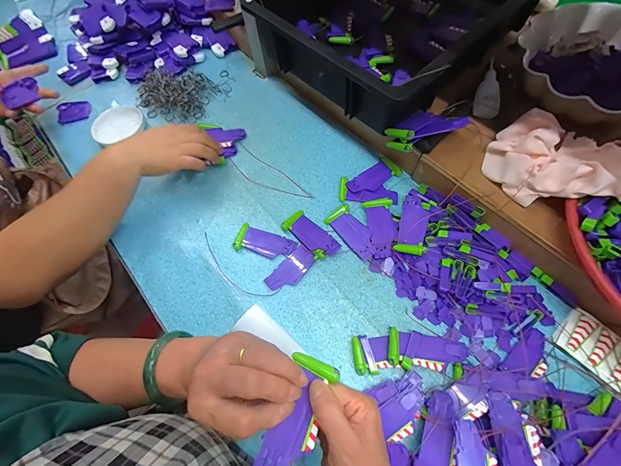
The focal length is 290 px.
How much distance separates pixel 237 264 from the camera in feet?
1.40

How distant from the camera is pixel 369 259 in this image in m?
0.41

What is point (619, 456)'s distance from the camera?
0.885 ft

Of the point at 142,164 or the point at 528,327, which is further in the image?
the point at 142,164

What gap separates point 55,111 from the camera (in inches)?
23.19

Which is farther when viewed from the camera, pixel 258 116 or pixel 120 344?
pixel 258 116

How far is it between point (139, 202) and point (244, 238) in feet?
0.65

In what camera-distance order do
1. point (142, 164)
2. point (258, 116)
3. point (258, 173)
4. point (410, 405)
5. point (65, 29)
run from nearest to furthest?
point (410, 405)
point (142, 164)
point (258, 173)
point (258, 116)
point (65, 29)

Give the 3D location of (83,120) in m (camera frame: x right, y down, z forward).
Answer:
(-0.462, -0.229, 0.595)

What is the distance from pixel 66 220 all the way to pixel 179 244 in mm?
140

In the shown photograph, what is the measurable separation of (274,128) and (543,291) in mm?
481

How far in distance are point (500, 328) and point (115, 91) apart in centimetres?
80.8

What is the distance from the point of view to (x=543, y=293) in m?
0.38

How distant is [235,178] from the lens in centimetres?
48.7

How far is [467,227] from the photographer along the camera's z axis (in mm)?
403

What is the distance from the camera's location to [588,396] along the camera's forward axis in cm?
32.7

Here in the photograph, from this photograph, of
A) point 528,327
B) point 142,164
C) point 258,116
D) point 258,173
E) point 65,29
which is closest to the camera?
point 528,327

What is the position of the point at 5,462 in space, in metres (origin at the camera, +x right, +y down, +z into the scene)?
(-0.187, 0.141, 0.180)

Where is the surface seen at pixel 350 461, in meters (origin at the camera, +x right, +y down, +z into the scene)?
(0.028, 0.162, 0.208)

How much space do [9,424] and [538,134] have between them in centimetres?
56.5

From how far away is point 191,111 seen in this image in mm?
553

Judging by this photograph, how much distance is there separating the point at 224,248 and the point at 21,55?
2.408 ft
